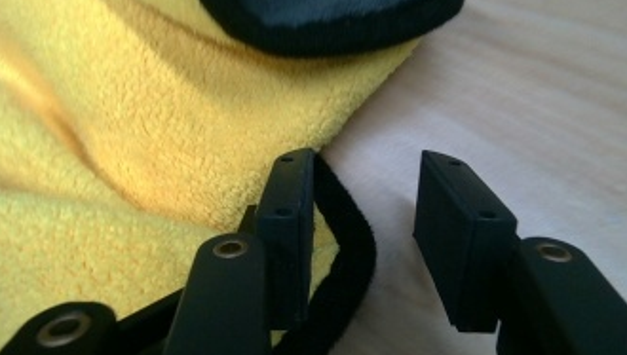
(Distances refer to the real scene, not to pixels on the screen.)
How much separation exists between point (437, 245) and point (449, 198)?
11 mm

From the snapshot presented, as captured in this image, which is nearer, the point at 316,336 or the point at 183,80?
the point at 316,336

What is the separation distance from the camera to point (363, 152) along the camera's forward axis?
0.12 metres

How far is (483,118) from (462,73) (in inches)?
0.67

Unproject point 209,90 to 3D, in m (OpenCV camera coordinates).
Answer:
(-0.030, -0.025, 0.119)

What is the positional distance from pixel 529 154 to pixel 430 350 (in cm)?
6.1

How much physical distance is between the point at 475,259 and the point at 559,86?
0.08 metres

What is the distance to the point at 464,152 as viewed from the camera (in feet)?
0.39

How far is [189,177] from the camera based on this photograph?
0.352 ft

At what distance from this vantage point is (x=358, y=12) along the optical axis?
110mm

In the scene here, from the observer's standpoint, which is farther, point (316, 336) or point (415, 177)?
point (415, 177)

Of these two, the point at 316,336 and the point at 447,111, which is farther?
the point at 447,111

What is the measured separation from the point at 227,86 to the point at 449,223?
2.97 inches

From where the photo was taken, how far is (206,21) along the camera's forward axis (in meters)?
0.13

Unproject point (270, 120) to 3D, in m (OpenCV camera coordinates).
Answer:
(-0.012, -0.016, 0.114)

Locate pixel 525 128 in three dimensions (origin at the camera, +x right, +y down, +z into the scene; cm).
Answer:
(6.3, -1.5, 11.9)

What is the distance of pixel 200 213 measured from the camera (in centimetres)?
10.4

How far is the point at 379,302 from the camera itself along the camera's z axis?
10.3cm

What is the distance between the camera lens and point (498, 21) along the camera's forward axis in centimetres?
13.4

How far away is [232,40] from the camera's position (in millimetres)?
123

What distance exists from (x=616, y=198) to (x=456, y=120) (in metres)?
0.05
